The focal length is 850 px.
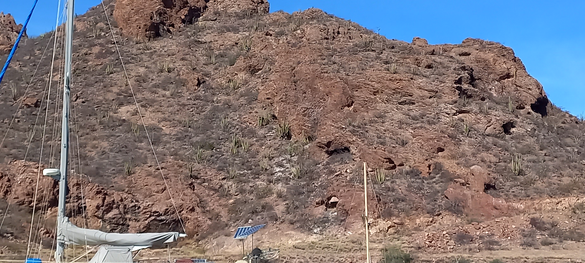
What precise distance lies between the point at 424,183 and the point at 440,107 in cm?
982

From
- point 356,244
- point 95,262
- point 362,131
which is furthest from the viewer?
point 362,131

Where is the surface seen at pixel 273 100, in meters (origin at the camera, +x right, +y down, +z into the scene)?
(-1.75, -2.88, 78.84)

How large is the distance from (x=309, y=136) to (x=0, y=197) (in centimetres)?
2654

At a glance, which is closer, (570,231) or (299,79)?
(570,231)

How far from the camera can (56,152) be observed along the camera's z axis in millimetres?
68481

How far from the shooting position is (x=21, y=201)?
197ft

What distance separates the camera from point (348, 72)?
259 ft

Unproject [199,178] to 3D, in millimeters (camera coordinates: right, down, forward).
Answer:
(-7623, 3884, 70512)

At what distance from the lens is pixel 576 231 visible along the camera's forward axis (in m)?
61.6

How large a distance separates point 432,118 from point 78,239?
46.3 meters

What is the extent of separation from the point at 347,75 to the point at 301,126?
7.33m

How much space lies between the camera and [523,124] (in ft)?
254

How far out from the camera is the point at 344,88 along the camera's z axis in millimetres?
75888

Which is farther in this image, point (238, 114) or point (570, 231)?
point (238, 114)

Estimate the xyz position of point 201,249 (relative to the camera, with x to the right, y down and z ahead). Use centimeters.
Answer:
(-674, 877, 6383)

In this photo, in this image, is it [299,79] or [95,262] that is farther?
[299,79]

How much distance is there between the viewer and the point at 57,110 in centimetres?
7515

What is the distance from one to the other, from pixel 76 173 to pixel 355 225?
2177cm

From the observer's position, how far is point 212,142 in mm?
75868

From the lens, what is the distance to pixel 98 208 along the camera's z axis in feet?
196

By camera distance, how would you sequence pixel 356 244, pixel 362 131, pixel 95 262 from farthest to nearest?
pixel 362 131 > pixel 356 244 > pixel 95 262

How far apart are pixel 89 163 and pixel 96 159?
38.4 inches
